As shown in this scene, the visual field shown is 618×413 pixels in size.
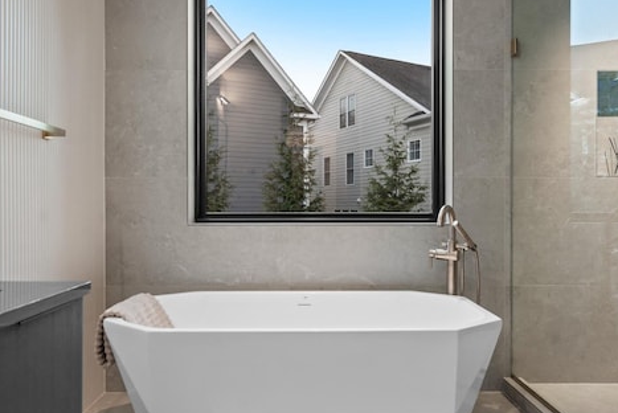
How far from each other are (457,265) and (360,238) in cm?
52

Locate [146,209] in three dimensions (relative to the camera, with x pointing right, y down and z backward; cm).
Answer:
(-87, 2, -286)

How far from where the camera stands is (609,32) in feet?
7.01

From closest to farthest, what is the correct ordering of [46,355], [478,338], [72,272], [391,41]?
[46,355]
[478,338]
[72,272]
[391,41]

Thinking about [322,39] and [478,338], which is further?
[322,39]

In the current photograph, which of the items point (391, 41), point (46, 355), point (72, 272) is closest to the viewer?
point (46, 355)

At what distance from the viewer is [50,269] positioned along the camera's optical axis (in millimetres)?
2266

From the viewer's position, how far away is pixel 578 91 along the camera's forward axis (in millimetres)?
2308

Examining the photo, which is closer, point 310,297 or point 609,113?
point 609,113

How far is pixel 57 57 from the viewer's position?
2351mm

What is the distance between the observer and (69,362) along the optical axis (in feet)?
3.33

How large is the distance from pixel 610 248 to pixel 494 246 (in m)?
0.82

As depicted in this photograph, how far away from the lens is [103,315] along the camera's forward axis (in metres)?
1.96

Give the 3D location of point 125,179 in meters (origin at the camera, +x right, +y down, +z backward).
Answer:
(-0.99, -0.14, -2.85)

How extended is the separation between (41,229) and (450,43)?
2.23 meters

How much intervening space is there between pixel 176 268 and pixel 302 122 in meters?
1.10

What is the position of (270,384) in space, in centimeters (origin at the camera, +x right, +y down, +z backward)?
(-13, 62, -183)

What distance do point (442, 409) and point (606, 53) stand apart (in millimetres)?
1527

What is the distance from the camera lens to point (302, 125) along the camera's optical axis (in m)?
3.13

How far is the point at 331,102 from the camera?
3143 mm

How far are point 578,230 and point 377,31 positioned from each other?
1.59 m

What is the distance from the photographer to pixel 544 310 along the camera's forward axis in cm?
253

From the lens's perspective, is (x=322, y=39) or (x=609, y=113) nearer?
(x=609, y=113)
